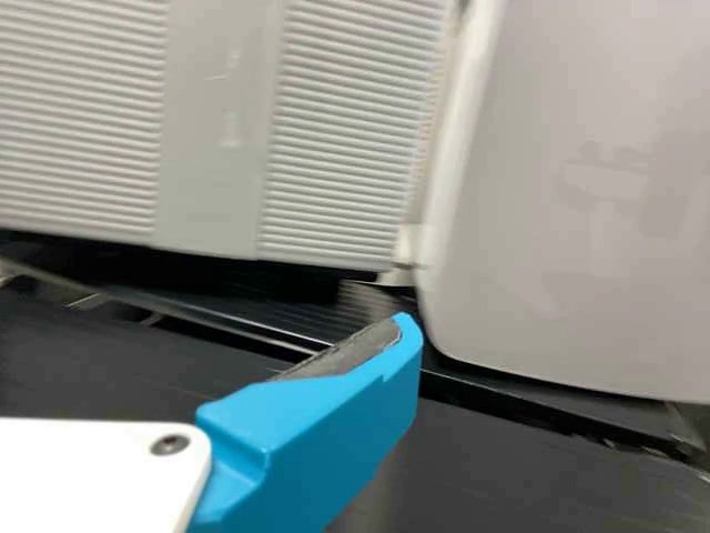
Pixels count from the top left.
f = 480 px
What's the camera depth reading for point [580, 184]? 27 centimetres
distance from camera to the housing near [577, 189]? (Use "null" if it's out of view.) 27 centimetres
